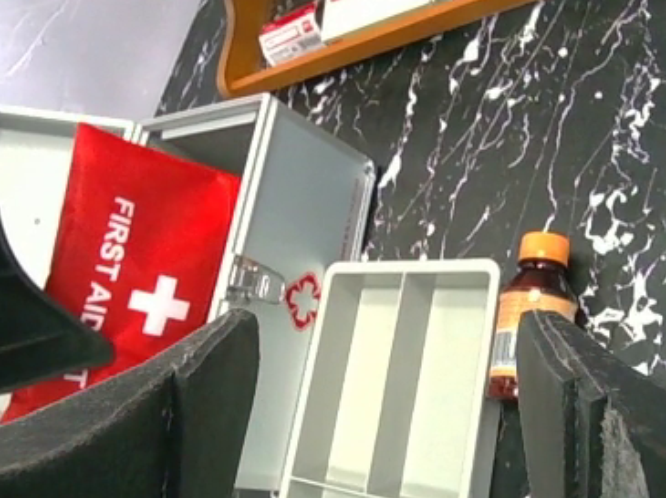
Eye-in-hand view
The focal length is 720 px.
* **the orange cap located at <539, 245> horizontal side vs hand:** right
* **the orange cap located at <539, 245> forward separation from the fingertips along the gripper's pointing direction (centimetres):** 18
